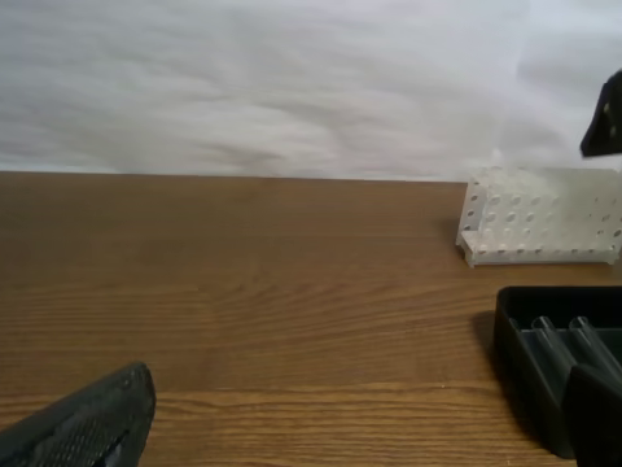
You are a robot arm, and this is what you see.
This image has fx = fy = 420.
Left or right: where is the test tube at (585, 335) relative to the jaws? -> right
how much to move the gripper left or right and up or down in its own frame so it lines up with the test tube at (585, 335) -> right: 0.181 m / down: 0.160 m
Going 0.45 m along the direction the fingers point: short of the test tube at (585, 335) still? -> no
